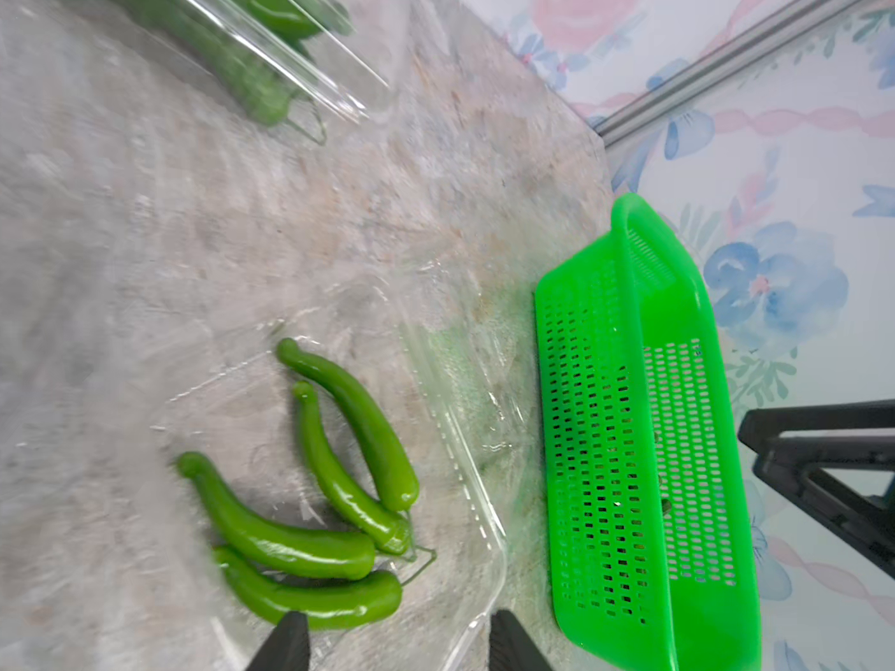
| forward fingertip travel left to the pepper at (305,553) (cm) | 7 |
| the pepper at (305,553) lateral position vs fingertips (cm; use signs: + is right) | -4 |
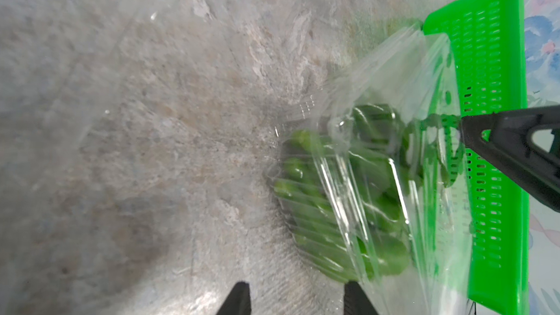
| forward fingertip travel left to the green basket at (481,21) (cm) | 24 |
| the green basket at (481,21) lateral position vs fingertips (cm; positive means right) | 19 |
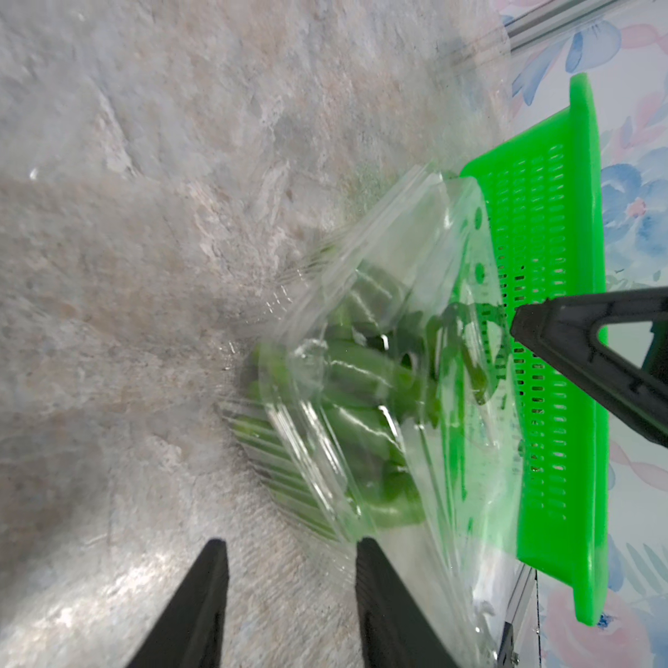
| forward fingertip travel left to the green basket at (536,177) (cm) | 23 |
| the green basket at (536,177) lateral position vs fingertips (cm; use signs: + is right) | 18 |
